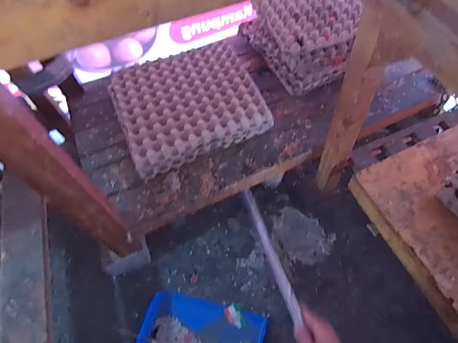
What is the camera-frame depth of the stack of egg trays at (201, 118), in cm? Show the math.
Edge pixels: (122, 130), (252, 78)
Real size across the line of sight ≈ 34.5 cm
Apparent size = √((252 - 122)² + (130 - 78)²) = 140 px
Focal length ≈ 310 px
Depth = focal length · real size / apparent size = 310 · 34.5 / 140 = 76.4 cm
